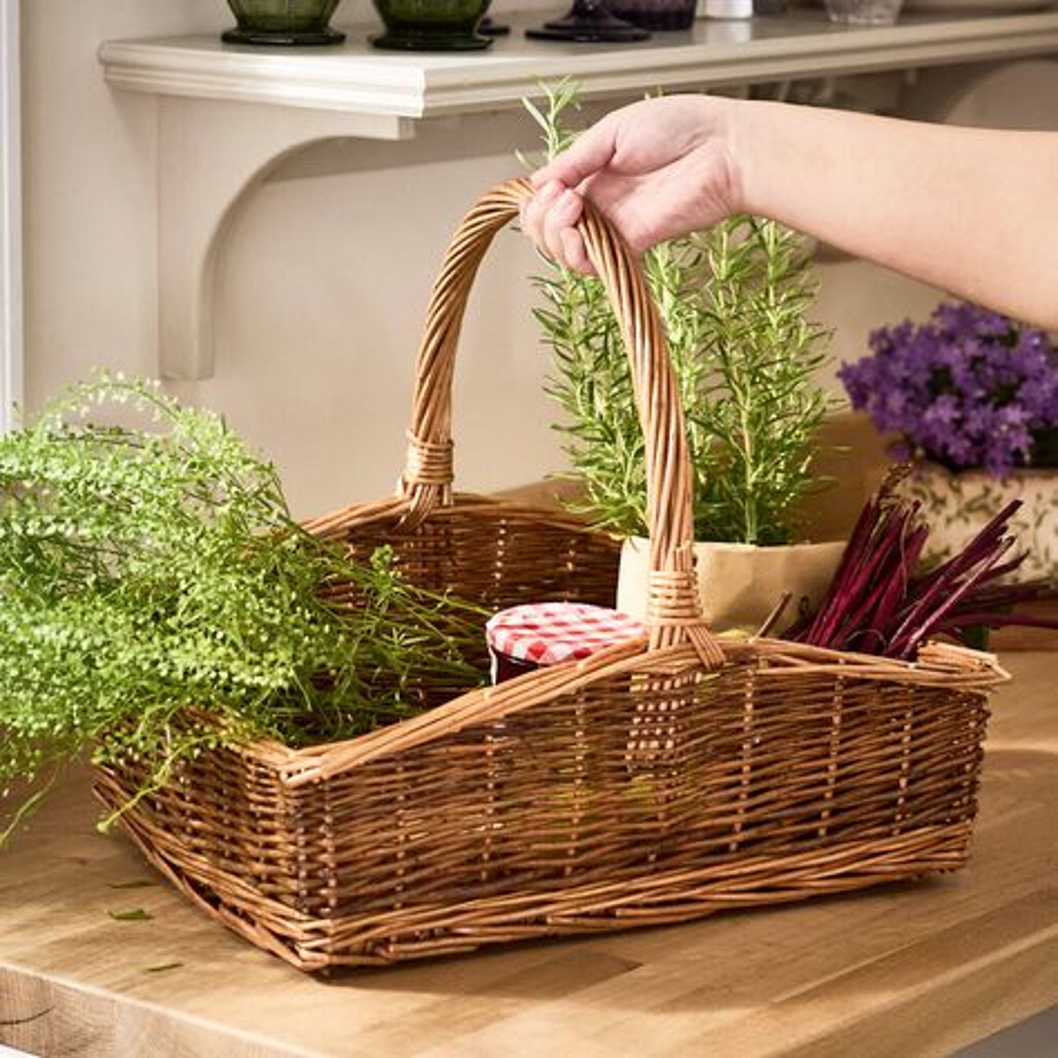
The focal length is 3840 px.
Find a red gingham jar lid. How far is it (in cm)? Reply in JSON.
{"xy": [556, 632], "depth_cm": 188.7}
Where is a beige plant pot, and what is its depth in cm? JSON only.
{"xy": [739, 579], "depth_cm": 204.7}
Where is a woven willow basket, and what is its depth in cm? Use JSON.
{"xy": [572, 737], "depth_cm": 178.2}
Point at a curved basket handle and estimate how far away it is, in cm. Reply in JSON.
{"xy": [646, 387], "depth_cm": 178.5}
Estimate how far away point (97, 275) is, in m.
2.395
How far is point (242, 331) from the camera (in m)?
2.525
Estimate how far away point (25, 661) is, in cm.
177.8
